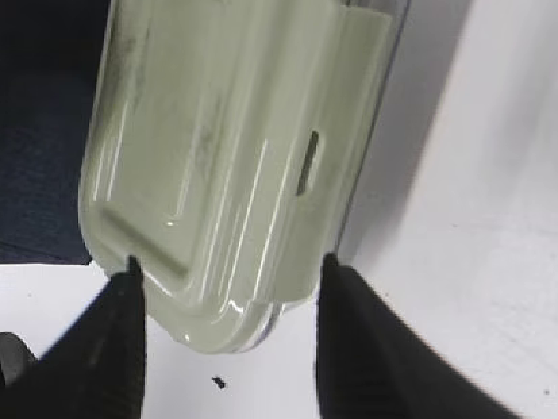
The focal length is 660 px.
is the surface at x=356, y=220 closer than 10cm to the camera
Nope

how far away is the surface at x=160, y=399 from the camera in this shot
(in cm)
32.3cm

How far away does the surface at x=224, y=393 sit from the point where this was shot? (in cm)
28.9cm

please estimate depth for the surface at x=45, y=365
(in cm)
8.5cm

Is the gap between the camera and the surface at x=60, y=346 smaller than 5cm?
Nope

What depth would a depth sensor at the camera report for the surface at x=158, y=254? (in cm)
21.6cm

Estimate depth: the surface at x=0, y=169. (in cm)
27.4cm

